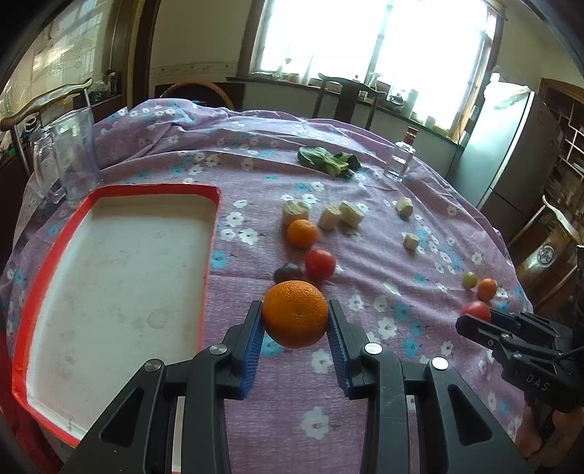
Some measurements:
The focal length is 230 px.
the point at x=376, y=355 z-depth (cm): 7.4
depth reading for the point at x=365, y=267 (cm): 26.1
nearest pick (the point at x=356, y=265, the point at x=468, y=129): point at x=356, y=265
estimated 3D distance, the point at x=468, y=129 to the point at x=210, y=364 (cm): 210.2
depth reading for the point at x=321, y=370 (cm): 16.8
